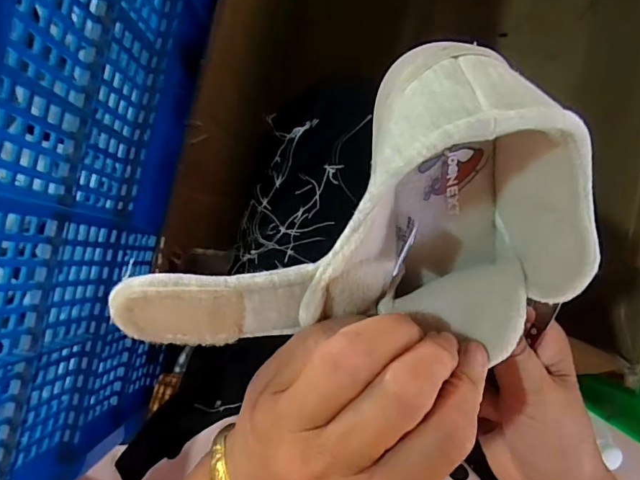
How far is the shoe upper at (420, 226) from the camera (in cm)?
17.1
